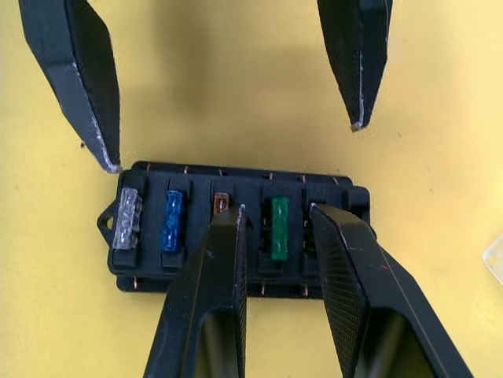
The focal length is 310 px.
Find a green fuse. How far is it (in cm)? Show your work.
Location: (278, 229)
Edges: (279, 197), (279, 260)
Apparent size = 260 - 197 = 63 px
True size ≈ 2.1 cm
Distance = focal length · true size / apparent size = 310 · 2.1 / 63 = 10.3 cm
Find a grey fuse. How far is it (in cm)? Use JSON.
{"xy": [126, 217], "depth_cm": 10.1}
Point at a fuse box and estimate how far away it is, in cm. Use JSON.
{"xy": [257, 269], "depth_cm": 10.6}
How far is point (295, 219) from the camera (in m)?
0.11
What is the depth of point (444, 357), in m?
0.05
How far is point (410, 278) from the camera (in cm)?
6.5
